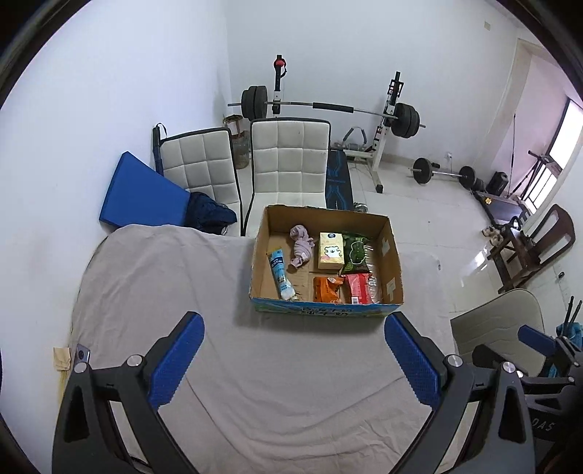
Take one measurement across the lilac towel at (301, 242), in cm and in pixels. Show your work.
Actual size ≈ 9.9 cm
Edge pixels: (301, 225), (303, 263)
Size in the image = √((303 - 301)² + (263 - 225)²) = 38 px
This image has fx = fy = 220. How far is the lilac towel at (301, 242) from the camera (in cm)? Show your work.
Distance from the camera = focal length × actual size / size in the image = 220 × 9.9 / 38 = 57.3 cm
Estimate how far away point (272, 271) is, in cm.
56.5
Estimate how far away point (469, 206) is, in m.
1.94
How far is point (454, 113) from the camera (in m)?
1.56
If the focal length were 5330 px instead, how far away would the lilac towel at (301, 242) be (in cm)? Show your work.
Distance from the camera = focal length × actual size / size in the image = 5330 × 9.9 / 38 = 1388.6 cm
